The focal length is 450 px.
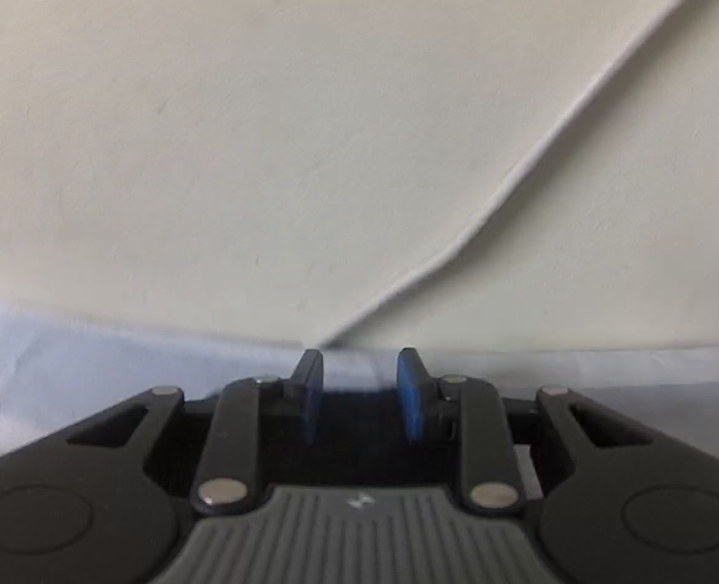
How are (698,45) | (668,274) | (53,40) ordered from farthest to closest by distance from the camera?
(668,274) → (53,40) → (698,45)

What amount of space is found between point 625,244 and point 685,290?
0.152 feet

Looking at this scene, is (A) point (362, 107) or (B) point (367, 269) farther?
(B) point (367, 269)

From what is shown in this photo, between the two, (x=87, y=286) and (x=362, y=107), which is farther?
(x=87, y=286)

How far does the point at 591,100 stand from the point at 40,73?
232 mm

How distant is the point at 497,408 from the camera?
0.274 feet

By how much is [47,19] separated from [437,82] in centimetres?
16.4

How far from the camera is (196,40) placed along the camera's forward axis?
0.474 feet

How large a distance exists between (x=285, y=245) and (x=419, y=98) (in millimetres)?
87

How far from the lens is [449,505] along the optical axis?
0.057m

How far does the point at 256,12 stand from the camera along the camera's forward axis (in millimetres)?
136

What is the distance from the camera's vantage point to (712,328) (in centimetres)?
18.2

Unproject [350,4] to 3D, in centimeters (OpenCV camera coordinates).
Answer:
(-0.3, -9.6, 13.2)

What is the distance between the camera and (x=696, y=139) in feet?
0.485

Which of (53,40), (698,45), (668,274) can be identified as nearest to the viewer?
(698,45)

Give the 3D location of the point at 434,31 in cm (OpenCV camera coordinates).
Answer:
(2.6, -8.7, 13.7)

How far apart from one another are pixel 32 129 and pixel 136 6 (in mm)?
91

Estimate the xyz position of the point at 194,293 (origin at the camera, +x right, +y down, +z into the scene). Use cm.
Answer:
(-7.1, 0.1, 19.0)

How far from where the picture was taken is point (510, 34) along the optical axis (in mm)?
134

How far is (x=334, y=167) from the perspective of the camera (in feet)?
0.587

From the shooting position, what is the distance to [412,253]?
0.648ft

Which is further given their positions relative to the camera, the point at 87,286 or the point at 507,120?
the point at 87,286

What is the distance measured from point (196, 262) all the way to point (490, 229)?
132mm
